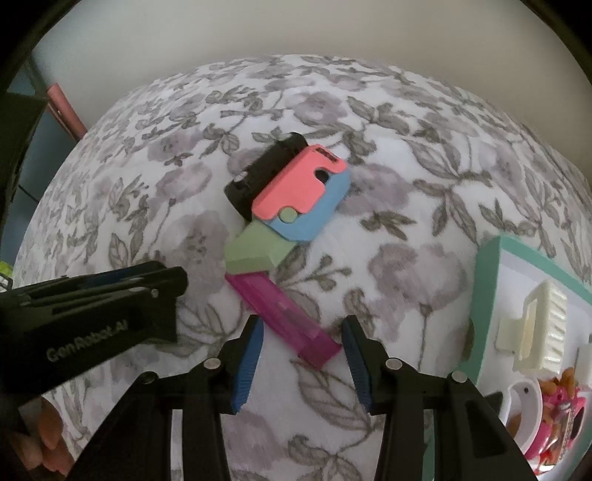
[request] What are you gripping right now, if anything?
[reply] Nothing, the jaws are open
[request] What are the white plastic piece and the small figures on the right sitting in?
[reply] A teal-rimmed tray
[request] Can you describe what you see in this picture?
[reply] A multicoloured plastic object lies on a floral cloth in front of a black gripper, with a container of small items off to the right.
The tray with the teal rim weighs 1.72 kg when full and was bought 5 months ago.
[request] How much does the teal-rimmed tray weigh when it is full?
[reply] It weighs 1.72 kg when full.
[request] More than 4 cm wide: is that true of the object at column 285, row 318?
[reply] No
